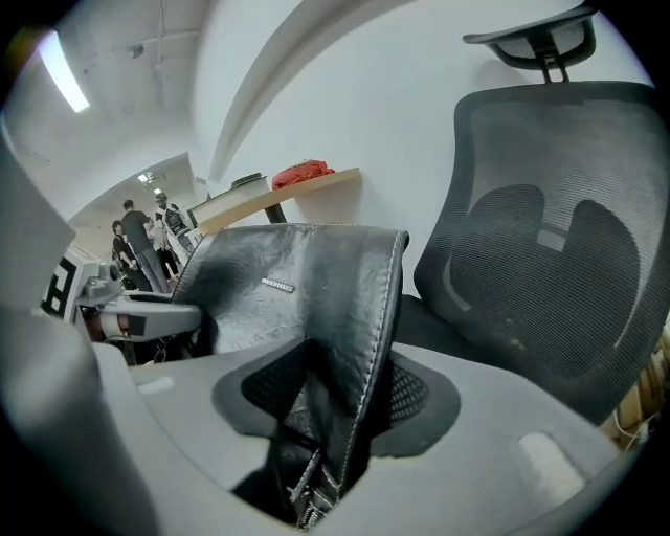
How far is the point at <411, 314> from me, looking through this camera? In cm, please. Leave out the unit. 34
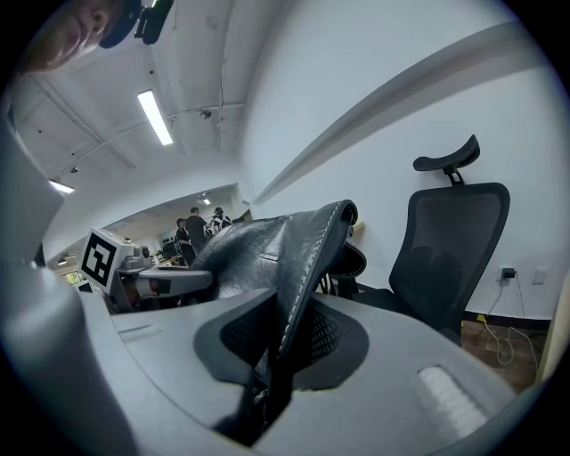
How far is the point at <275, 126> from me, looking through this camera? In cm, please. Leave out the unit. 133
